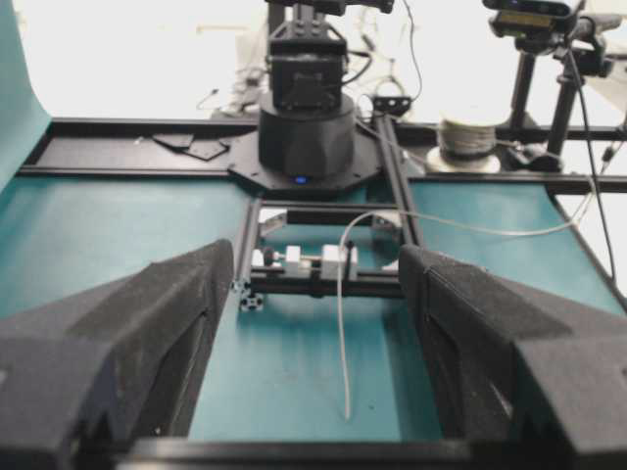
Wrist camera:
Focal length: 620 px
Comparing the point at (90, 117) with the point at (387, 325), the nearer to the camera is the point at (387, 325).
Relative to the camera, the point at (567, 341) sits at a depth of 9.3 cm.
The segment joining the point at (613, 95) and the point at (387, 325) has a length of 77.4 cm.
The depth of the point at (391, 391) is 50.4 cm.
